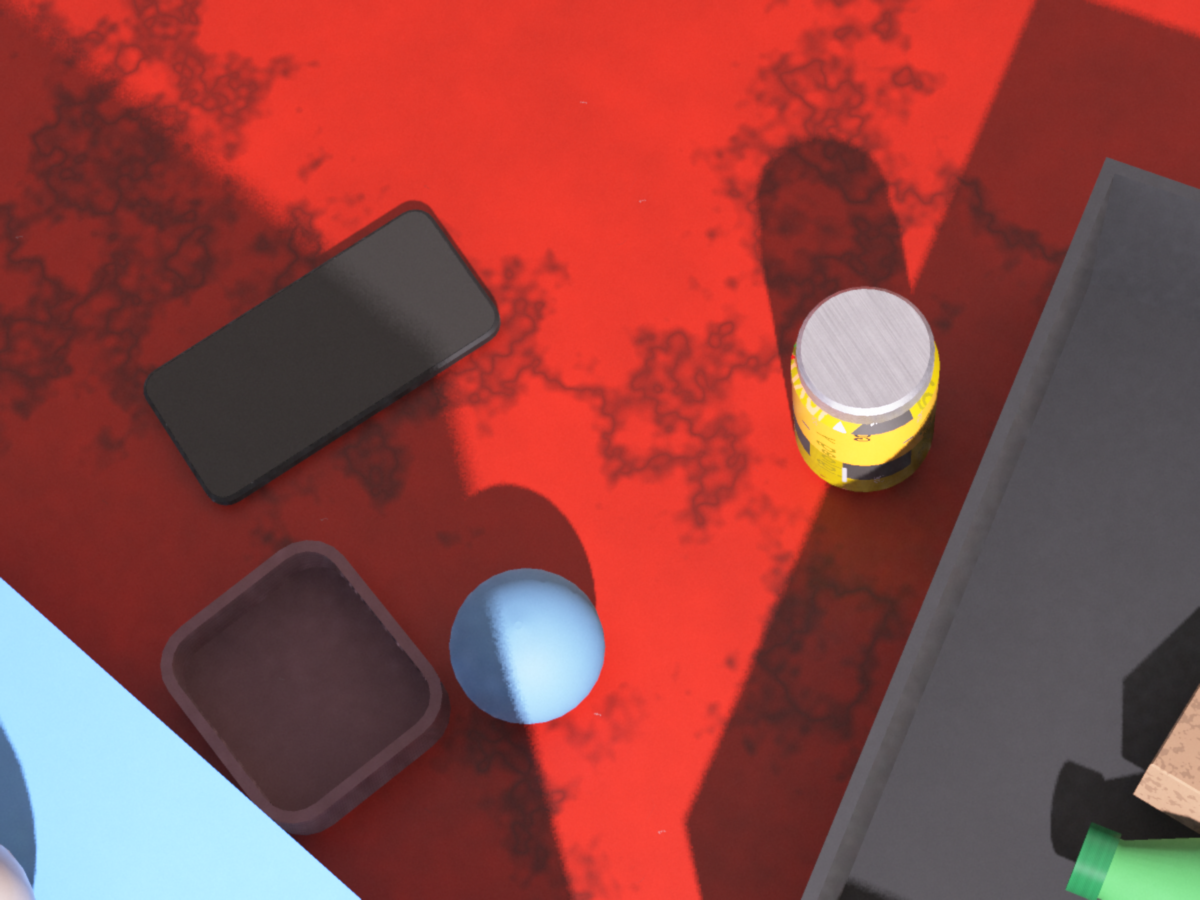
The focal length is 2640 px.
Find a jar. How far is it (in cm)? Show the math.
Location: (864, 389)
Opposite edges: (792, 389), (937, 389)
Size in pixels = 937 − 792 = 145 px
True size ≈ 6.0 cm
Depth = focal length × true size / size in pixels = 2640 × 6.0 / 145 = 109.2 cm
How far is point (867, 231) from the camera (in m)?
1.217
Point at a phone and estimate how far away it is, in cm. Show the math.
Location: (321, 356)
Opposite edges: (177, 448), (465, 264)
Size in pixels = √((465 − 177)² + (448 − 264)²) = 342 px
True size ≈ 15.7 cm
Depth = focal length × true size / size in pixels = 2640 × 15.7 / 342 = 121.2 cm
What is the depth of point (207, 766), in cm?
82.5
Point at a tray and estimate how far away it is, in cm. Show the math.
Location: (305, 687)
Opposite edges: (229, 589), (382, 785)
Size in pixels = √((382 − 229)² + (785 − 589)²) = 249 px
True size ≈ 11.0 cm
Depth = focal length × true size / size in pixels = 2640 × 11.0 / 249 = 116.6 cm
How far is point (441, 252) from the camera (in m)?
1.224
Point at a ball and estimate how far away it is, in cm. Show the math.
Location: (527, 646)
Opposite edges: (472, 700), (581, 591)
Size in pixels = √((581 − 472)² + (700 − 591)²) = 154 px
True size ≈ 6.5 cm
Depth = focal length × true size / size in pixels = 2640 × 6.5 / 154 = 111.4 cm
